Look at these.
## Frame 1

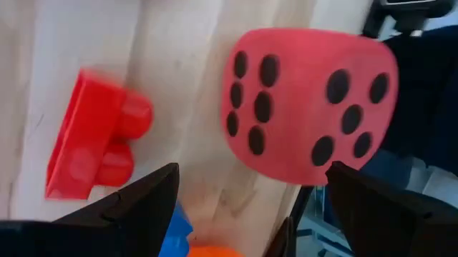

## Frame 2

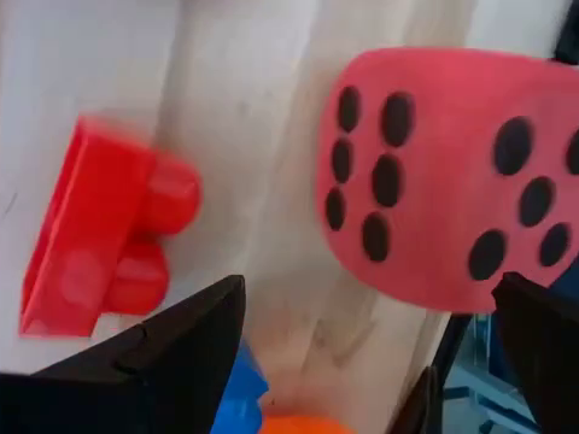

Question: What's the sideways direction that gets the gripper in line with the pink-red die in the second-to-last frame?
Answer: Right.

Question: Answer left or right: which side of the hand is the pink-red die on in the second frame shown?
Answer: Right.

